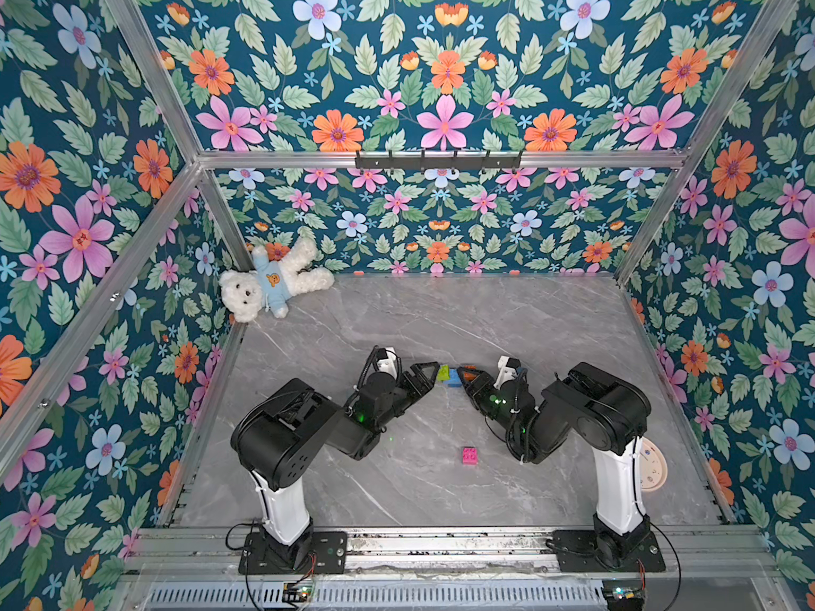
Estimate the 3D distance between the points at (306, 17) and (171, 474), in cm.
100.5
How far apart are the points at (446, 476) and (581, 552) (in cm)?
29.0
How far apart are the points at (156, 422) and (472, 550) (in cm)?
71.5
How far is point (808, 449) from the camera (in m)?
0.684
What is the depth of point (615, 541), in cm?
65.4
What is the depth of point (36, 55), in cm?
58.0
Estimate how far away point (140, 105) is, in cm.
78.6
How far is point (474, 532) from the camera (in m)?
0.784
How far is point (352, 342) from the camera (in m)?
1.076
